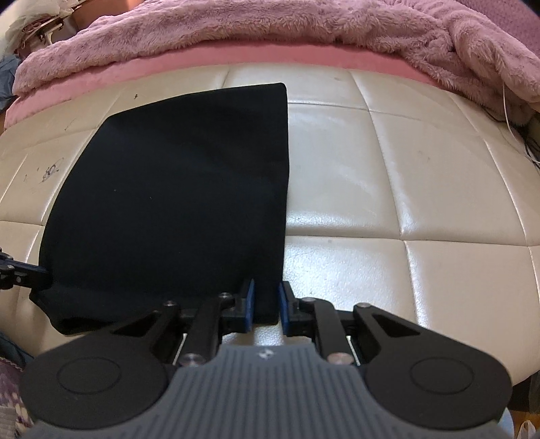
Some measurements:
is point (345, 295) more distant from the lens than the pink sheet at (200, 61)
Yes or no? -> no
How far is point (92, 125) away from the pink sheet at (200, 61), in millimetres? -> 219 millimetres
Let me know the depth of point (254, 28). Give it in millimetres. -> 352 millimetres
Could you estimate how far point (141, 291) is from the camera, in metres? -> 0.146 metres
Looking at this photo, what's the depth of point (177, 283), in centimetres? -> 14.7 centimetres
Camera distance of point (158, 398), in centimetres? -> 3.9 centimetres
